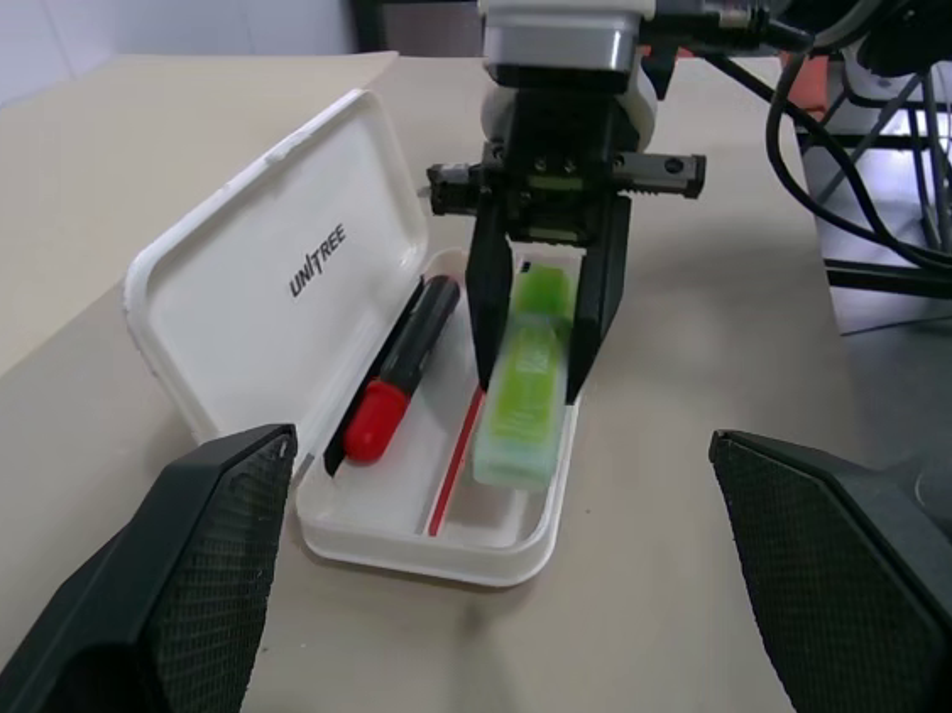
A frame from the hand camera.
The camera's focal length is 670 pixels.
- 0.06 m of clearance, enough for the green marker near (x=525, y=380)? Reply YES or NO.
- YES
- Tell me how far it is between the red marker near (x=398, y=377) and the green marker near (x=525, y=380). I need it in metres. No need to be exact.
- approx. 0.07 m
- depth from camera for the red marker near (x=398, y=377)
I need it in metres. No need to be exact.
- approx. 0.27 m
